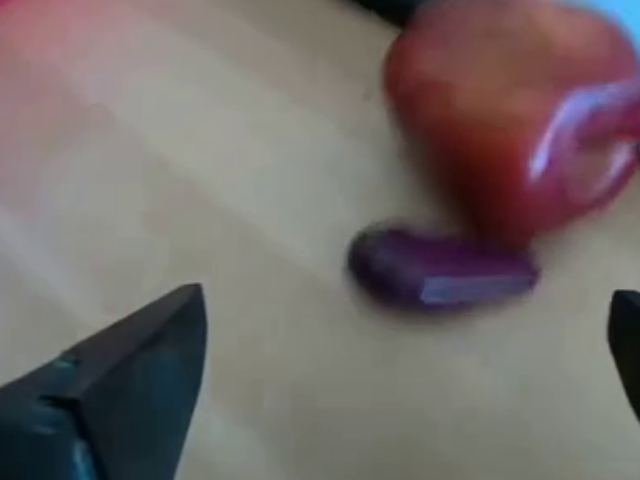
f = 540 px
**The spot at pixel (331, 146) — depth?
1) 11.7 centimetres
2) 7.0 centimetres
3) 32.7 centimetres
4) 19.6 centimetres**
4) 19.6 centimetres

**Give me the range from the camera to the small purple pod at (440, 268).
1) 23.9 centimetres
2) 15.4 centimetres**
2) 15.4 centimetres

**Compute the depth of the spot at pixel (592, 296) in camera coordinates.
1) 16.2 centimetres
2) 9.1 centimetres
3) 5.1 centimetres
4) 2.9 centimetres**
1) 16.2 centimetres

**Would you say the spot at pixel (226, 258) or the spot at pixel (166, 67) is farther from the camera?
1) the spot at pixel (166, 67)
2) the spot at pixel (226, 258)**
1) the spot at pixel (166, 67)

